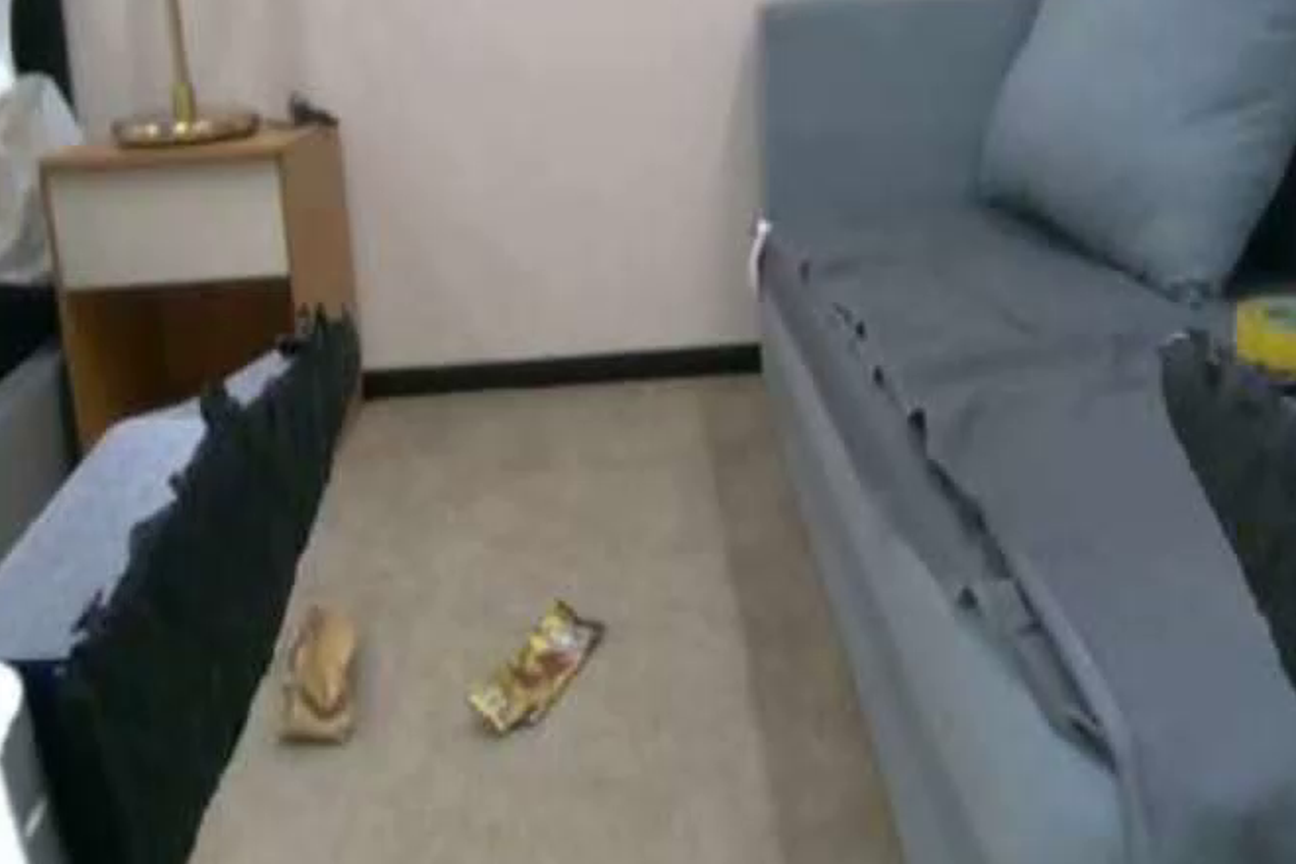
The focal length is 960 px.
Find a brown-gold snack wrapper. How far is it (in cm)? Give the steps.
Location: (517, 696)
Edges: (487, 725), (586, 618)
Apparent span = √((586 − 487)² + (725 − 618)²) = 146 px
Actual span ≈ 18.8 cm
Depth = focal length × actual span ÷ apparent span = 960 × 18.8 ÷ 146 = 123.6 cm
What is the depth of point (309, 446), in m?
0.099
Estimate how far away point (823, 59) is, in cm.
173.8
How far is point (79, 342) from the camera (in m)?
1.602
